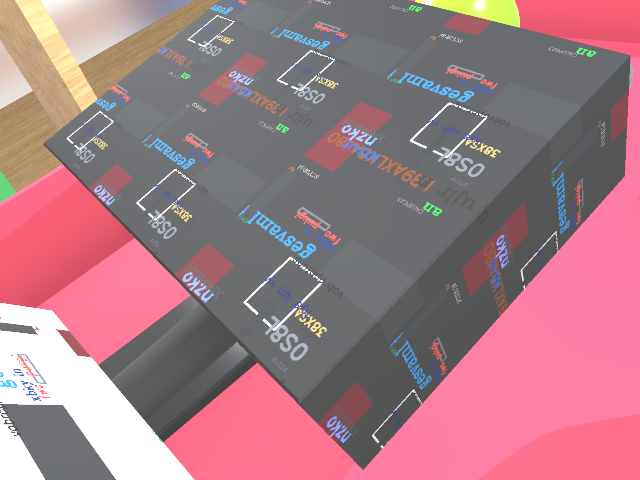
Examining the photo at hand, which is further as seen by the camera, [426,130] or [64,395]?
[426,130]

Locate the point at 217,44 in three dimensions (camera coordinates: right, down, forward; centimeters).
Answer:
(-5.2, -9.8, 30.0)

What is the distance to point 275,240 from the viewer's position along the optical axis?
204 millimetres

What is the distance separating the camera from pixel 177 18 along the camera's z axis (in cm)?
461.0

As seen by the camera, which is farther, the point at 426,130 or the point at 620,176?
the point at 620,176

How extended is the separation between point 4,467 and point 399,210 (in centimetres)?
12.8

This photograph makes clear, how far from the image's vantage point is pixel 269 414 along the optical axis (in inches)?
10.93

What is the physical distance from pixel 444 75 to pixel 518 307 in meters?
0.120

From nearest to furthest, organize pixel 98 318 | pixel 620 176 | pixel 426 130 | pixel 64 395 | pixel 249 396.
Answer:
pixel 64 395, pixel 426 130, pixel 620 176, pixel 249 396, pixel 98 318

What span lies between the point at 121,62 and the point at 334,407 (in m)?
4.400

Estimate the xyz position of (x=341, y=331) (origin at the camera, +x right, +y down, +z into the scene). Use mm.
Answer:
(6, 27, 173)

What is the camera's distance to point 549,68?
0.207 m

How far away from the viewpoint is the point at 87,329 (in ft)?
1.206

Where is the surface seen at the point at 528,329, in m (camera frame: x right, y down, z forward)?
(0.095, 0.041, 0.271)

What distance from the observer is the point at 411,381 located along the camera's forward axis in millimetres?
203

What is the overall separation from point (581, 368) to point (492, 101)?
12.0cm

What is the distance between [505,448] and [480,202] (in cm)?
10.7

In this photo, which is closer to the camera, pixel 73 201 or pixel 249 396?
pixel 249 396

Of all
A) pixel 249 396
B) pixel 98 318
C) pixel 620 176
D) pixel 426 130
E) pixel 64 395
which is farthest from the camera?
pixel 98 318

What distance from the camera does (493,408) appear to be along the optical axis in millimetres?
246

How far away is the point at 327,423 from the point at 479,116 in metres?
0.114

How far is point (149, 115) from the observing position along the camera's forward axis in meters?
0.282

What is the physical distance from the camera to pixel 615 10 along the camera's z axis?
17.01 inches
